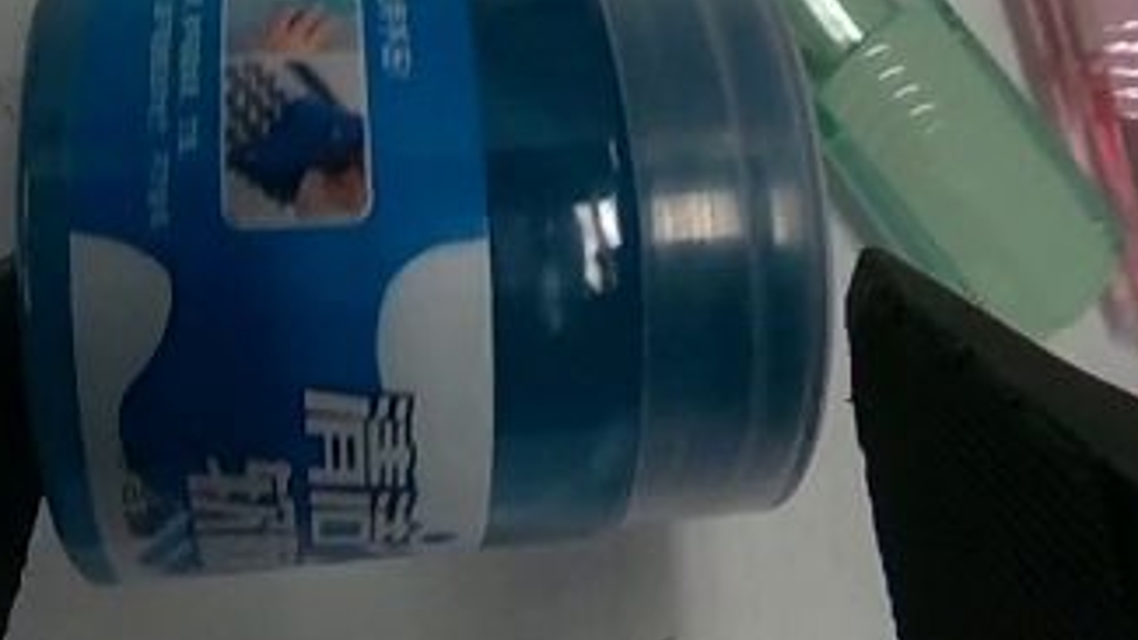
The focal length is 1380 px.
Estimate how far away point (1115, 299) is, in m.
0.195
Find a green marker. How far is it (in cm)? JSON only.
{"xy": [954, 173], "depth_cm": 17.7}
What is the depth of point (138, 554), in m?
0.121
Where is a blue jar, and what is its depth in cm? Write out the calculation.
Position in the image: (425, 243)
Endpoints: (23, 276), (826, 214)
Apparent size = sqrt((826 - 23)^2 + (276 - 214)^2) = 805 px
Physical size ≈ 6.9 cm
Distance from the camera = focal length * physical size / apparent size = 1380 * 6.9 / 805 = 11.8 cm
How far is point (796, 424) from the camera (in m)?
0.127
